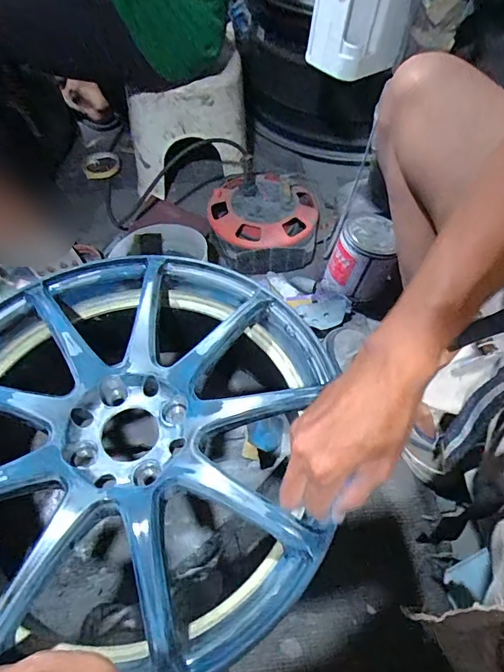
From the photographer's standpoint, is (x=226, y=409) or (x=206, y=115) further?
(x=206, y=115)

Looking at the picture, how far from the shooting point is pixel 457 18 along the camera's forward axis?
1.869 feet

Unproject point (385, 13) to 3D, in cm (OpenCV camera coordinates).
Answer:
(18.1, -43.3, 58.0)

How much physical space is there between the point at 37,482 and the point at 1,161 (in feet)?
2.080

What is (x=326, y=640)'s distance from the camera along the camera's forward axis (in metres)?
0.491

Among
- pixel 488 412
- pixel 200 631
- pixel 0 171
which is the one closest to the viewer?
pixel 200 631

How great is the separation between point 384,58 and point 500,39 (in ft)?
3.015

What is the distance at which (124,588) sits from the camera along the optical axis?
1.680 ft

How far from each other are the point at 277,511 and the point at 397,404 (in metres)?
0.145

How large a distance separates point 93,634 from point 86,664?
0.226m

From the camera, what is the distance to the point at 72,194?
0.872m

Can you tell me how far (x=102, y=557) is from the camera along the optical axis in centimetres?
53.2

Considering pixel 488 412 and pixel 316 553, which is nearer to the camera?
pixel 316 553

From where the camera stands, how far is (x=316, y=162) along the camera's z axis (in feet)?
3.249

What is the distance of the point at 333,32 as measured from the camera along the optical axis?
1.939ft

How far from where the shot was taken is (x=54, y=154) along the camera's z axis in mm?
879

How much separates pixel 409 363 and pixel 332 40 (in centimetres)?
51.9

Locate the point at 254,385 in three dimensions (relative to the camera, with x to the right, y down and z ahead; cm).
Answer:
(0.5, 7.9, 68.4)

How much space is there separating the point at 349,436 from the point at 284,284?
0.493 meters

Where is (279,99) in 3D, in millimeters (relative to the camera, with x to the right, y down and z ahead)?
(61, -518, 947)

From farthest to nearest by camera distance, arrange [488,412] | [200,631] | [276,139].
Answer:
[276,139] > [488,412] > [200,631]

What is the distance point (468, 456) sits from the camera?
43.5cm

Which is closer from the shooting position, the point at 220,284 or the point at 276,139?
the point at 220,284
